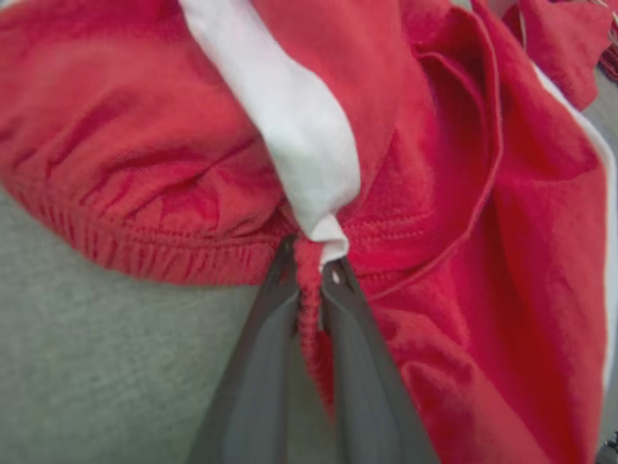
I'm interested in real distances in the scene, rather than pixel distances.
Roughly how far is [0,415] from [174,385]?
0.04 meters

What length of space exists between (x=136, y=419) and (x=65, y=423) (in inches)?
0.66

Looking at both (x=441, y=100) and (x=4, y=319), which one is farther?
(x=441, y=100)

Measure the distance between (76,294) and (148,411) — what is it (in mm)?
38

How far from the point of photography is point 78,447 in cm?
8.0

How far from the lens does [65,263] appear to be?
90mm

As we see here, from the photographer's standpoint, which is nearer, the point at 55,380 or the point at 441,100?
the point at 55,380

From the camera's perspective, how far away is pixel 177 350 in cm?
9.1

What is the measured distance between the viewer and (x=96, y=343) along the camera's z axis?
0.09 m

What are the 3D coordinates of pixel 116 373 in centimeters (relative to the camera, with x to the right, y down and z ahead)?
(-5.2, 3.8, 8.6)

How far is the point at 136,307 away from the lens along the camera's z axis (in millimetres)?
91

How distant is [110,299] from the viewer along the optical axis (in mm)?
90

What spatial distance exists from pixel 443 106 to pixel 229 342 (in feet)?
0.43

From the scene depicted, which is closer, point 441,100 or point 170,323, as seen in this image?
point 170,323

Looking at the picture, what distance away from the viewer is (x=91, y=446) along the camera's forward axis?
8.1cm

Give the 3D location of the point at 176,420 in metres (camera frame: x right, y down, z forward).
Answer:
(-0.036, 0.052, 0.087)

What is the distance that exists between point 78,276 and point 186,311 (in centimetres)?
3.1

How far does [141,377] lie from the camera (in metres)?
0.09

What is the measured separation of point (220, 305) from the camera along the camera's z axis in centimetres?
9.7

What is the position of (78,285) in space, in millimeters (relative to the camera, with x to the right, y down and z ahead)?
(-65, 15, 89)
